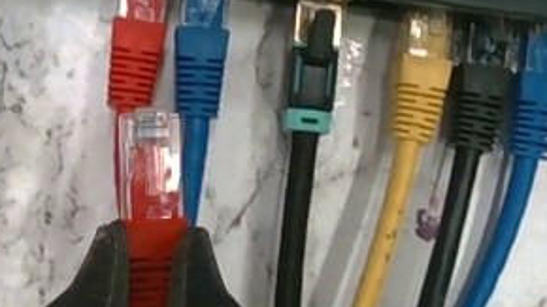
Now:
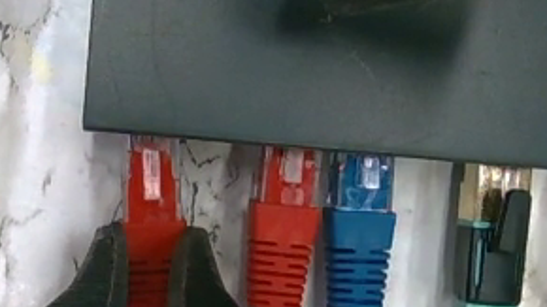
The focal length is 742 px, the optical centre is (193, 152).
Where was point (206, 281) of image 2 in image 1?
on the gripper
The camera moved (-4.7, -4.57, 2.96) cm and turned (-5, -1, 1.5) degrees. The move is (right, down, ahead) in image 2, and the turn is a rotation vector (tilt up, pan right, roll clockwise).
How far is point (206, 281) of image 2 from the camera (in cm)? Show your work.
In image 1: it moves with the camera, so can't triangulate
Estimated depth ≈ 11.2 cm
